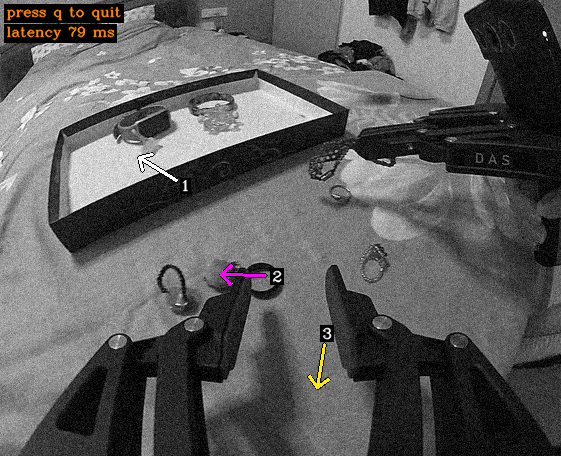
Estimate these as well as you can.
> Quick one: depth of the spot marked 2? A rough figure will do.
Estimated at 15 cm.
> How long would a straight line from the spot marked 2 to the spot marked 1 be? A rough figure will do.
~17 cm
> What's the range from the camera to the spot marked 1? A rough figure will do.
Around 23 cm.
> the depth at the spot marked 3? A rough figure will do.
Looks like 11 cm.
